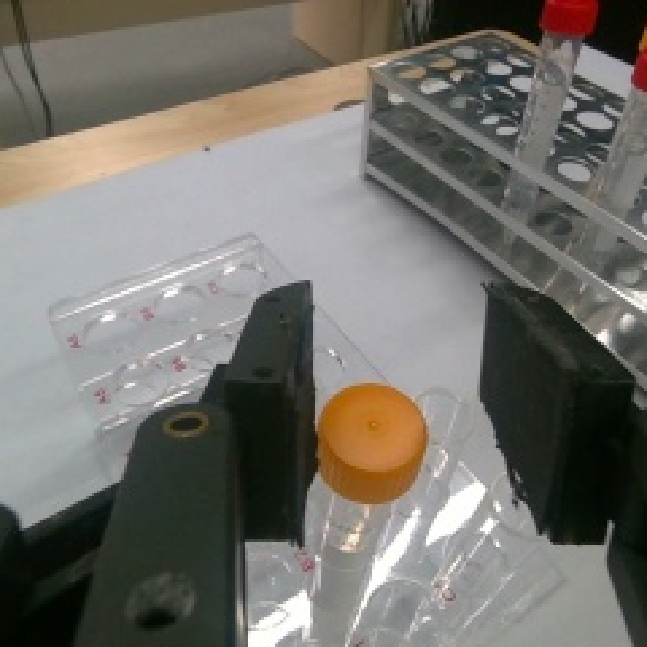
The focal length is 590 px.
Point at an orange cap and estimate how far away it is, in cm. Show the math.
Location: (370, 438)
Endpoints: (373, 384), (373, 502)
Apparent size = 502 - 384 = 118 px
Physical size ≈ 2.2 cm
Distance = focal length · physical size / apparent size = 590 · 2.2 / 118 = 11.0 cm
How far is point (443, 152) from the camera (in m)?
0.326
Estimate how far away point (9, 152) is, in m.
0.416
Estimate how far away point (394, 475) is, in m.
0.105
